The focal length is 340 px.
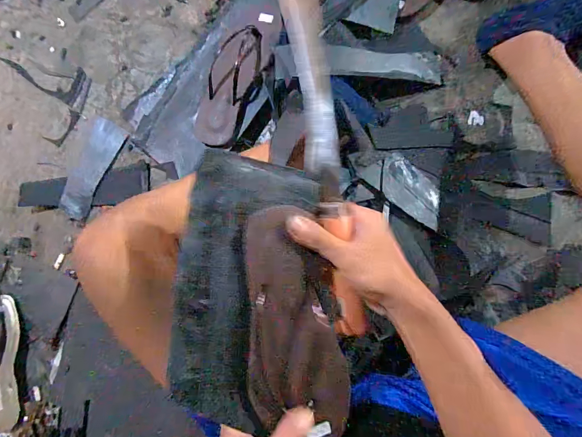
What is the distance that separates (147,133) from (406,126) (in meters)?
0.454

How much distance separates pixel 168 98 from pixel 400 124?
0.408 metres

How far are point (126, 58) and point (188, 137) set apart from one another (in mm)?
232

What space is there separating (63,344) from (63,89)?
504mm

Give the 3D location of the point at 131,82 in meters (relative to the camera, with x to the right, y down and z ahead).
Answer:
(-0.308, -0.262, 0.658)

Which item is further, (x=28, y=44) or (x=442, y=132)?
(x=28, y=44)

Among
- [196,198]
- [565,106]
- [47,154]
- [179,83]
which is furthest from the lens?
[47,154]

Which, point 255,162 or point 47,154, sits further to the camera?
point 47,154

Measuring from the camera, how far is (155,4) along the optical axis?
0.672 meters

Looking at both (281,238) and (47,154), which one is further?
(47,154)

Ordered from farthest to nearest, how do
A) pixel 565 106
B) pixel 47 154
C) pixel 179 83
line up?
1. pixel 47 154
2. pixel 179 83
3. pixel 565 106

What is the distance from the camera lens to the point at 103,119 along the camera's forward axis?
661 mm

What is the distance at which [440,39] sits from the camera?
0.582 m

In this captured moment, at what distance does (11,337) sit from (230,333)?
57.4 centimetres

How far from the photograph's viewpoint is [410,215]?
20.17 inches

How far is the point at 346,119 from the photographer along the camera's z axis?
0.524 meters

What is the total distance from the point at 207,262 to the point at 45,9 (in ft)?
2.493

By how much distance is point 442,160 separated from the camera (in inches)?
21.41

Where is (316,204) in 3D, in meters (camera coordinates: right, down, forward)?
(0.024, -0.013, 0.321)

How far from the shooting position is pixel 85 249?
0.681m

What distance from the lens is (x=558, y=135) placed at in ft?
1.645

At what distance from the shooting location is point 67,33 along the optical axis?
699 millimetres

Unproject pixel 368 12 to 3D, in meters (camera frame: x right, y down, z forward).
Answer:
(0.124, -0.333, 0.571)
